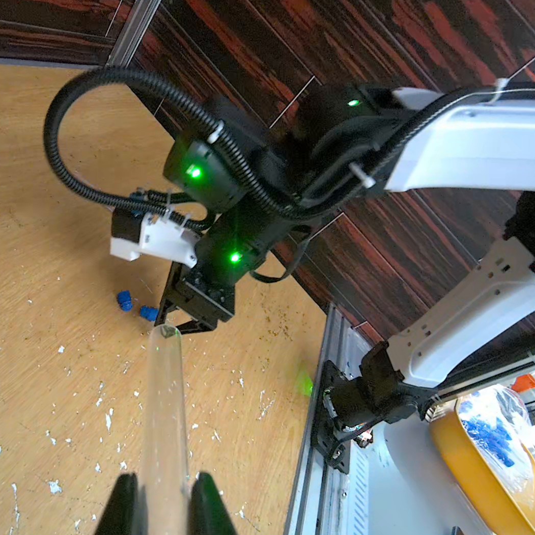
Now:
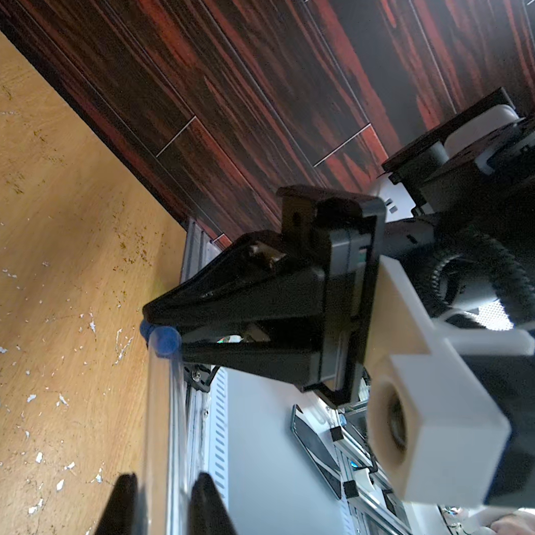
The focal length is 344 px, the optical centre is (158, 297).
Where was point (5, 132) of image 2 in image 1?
hidden
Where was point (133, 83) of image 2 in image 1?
hidden
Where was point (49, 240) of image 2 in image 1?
hidden
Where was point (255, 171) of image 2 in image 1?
[406, 262]
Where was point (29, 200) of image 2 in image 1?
hidden
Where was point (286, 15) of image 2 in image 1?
hidden
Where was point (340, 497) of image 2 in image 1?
out of view
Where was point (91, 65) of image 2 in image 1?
hidden
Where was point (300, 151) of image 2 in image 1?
[460, 246]
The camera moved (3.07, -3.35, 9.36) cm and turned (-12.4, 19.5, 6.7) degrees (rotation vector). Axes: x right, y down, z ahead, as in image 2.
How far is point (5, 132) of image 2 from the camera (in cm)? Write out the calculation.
Same point in image 1: hidden, so can't triangulate
Depth ≈ 46.1 cm
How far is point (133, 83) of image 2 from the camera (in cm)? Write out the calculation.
Same point in image 1: hidden, so can't triangulate
Depth ≈ 62.2 cm
